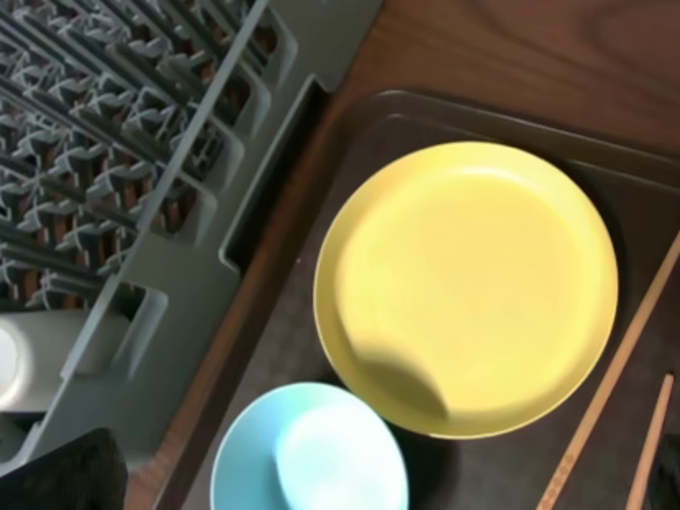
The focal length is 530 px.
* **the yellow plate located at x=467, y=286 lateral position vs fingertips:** 5 centimeters right
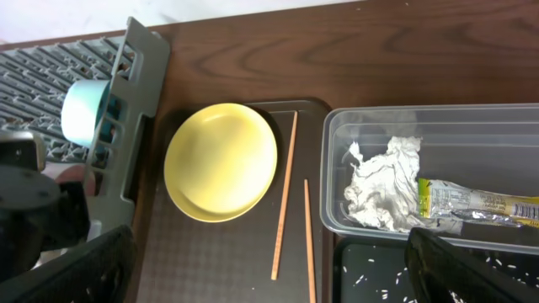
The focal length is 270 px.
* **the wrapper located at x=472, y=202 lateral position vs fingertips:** 23 centimeters right
